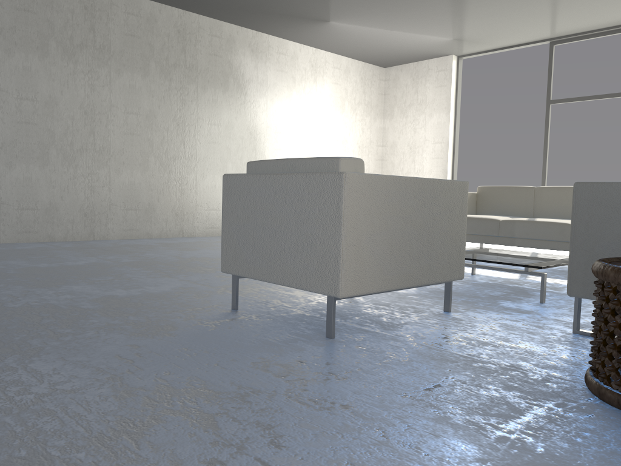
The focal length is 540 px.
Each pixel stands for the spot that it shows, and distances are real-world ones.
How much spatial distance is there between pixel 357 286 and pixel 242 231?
0.61 m

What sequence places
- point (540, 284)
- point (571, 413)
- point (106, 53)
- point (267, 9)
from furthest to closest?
point (267, 9) → point (106, 53) → point (540, 284) → point (571, 413)

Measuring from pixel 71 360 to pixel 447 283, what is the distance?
1.58 metres

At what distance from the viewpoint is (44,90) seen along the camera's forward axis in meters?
4.99

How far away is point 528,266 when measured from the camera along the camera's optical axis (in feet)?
8.95

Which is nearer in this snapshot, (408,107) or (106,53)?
(106,53)

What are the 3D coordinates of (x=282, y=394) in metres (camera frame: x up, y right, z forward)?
(-0.41, -0.07, 1.37)

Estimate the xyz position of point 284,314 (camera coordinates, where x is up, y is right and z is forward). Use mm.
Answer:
(-347, -113, 2305)

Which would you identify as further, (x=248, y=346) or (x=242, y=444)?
(x=248, y=346)

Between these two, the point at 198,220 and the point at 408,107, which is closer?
the point at 198,220

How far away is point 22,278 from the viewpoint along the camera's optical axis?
2999 mm

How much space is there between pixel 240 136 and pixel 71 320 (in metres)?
4.69

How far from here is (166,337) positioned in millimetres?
1883

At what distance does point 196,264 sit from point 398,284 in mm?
2095

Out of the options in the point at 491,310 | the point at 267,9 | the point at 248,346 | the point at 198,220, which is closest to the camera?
the point at 248,346

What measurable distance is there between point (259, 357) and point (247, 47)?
5524mm

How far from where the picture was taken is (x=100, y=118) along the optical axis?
5361mm

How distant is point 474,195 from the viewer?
17.0 ft

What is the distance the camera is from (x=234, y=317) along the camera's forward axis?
7.29ft

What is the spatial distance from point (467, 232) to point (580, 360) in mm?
2922

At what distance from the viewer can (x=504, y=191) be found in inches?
197

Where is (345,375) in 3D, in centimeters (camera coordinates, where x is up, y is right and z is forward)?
(-41, 10, 153)

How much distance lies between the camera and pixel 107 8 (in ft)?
17.5
